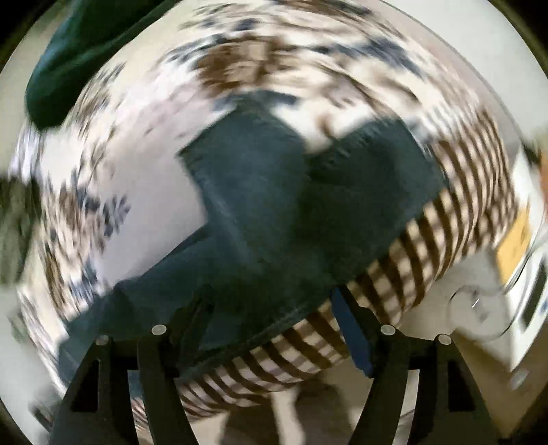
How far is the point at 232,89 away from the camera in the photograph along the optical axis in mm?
194

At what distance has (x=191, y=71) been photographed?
0.206m

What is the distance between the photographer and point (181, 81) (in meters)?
0.208

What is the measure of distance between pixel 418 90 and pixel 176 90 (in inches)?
12.09

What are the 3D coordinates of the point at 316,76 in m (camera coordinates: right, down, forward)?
(0.043, -0.177, 0.182)

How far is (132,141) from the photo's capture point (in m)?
0.213

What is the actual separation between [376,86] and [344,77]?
0.123ft

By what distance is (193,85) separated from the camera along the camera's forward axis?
0.205 meters

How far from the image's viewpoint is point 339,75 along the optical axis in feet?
0.585

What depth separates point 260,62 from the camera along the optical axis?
0.195 m

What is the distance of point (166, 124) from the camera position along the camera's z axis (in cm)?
20.5

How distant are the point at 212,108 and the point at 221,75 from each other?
0.201 feet

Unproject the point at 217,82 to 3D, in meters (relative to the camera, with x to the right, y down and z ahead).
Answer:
(-0.074, -0.188, 0.200)

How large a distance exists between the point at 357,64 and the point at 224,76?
6.46 inches

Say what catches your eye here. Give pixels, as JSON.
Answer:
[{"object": "jeans", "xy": [274, 212]}, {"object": "dark green garment", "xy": [69, 68]}]
